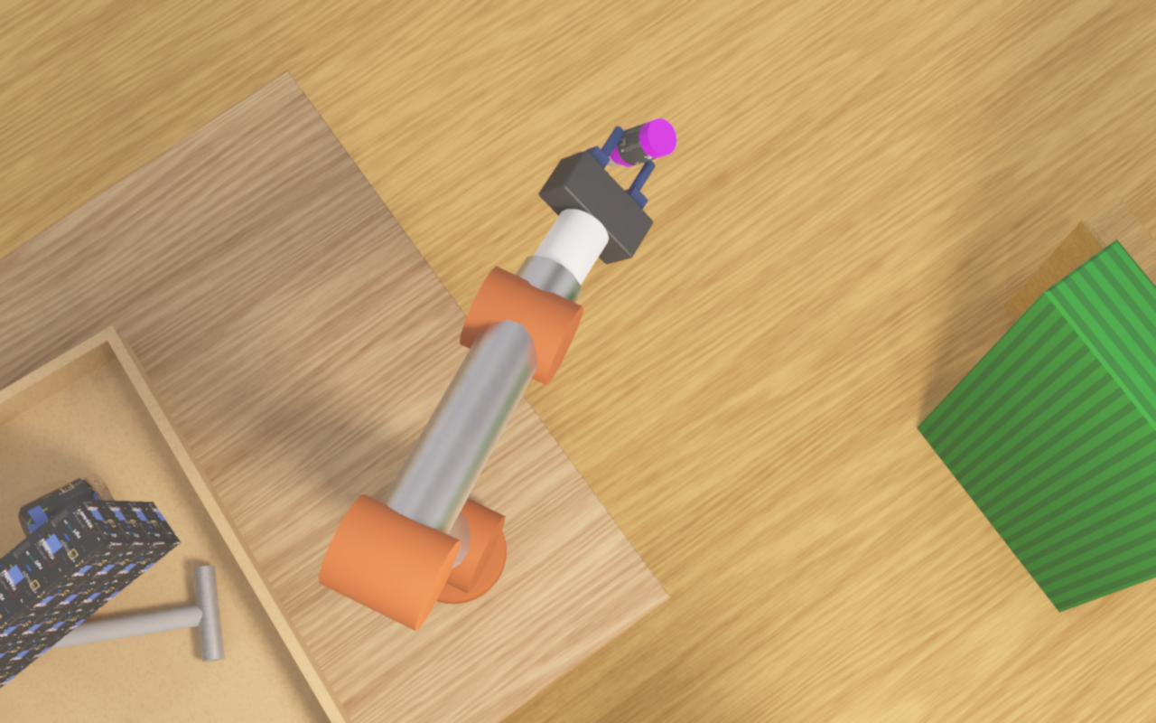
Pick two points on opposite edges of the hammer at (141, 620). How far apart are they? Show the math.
Actual size ~ 17.0 cm
Opposite edges: (75, 628), (219, 612)
Size in the image = sqrt((219 - 75)**2 + (628 - 612)**2) = 145 px
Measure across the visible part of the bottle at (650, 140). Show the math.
Actual size ~ 7.8 cm
Opposite edges: (612, 153), (675, 132)
Size in the image = sqrt((675 - 612)**2 + (153 - 132)**2) = 66 px
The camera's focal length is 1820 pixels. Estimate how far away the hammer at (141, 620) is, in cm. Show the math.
Depth = focal length * actual size / size in the image = 1820 * 17.0 / 145 = 213.4 cm
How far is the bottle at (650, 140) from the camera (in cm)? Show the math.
Depth = focal length * actual size / size in the image = 1820 * 7.8 / 66 = 215.1 cm
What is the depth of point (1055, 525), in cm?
252.7
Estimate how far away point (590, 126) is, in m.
2.95
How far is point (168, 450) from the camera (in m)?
2.21
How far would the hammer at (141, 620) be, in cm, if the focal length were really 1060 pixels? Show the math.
Depth = focal length * actual size / size in the image = 1060 * 17.0 / 145 = 124.3 cm
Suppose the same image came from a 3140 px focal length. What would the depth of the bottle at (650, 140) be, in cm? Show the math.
Depth = focal length * actual size / size in the image = 3140 * 7.8 / 66 = 371.1 cm
